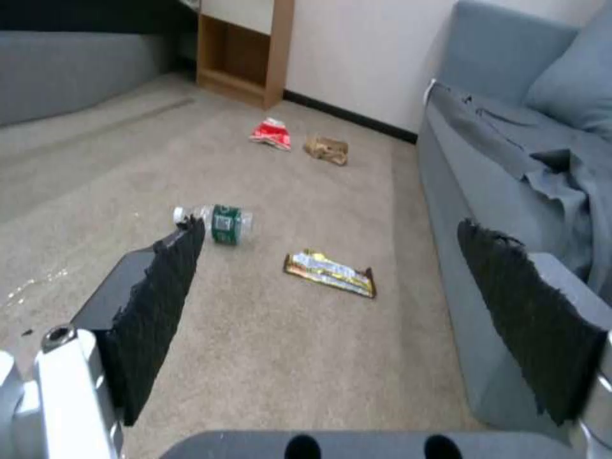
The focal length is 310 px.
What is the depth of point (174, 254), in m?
0.097
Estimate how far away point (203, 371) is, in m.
0.466
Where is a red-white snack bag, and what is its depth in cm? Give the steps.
Position in the image: (271, 134)
Opposite edges: (256, 127), (290, 137)
Size in the image = sqrt((290 - 256)^2 + (137 - 127)^2) = 35 px
Real size ≈ 14.1 cm
Distance from the camera = focal length * real size / size in the image = 310 * 14.1 / 35 = 124.9 cm
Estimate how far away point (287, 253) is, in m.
0.737
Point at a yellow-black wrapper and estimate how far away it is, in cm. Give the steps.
Position in the image: (329, 273)
Opposite edges: (286, 258), (374, 284)
Size in the image = sqrt((374 - 286)^2 + (284 - 258)^2) = 92 px
Real size ≈ 21.1 cm
Distance from the camera = focal length * real size / size in the image = 310 * 21.1 / 92 = 71.1 cm
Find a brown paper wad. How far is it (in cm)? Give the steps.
Position in the image: (326, 149)
Opposite edges: (305, 142), (347, 155)
Size in the image = sqrt((347 - 305)^2 + (155 - 142)^2) = 44 px
Real size ≈ 17.8 cm
Distance from the camera = focal length * real size / size in the image = 310 * 17.8 / 44 = 125.4 cm
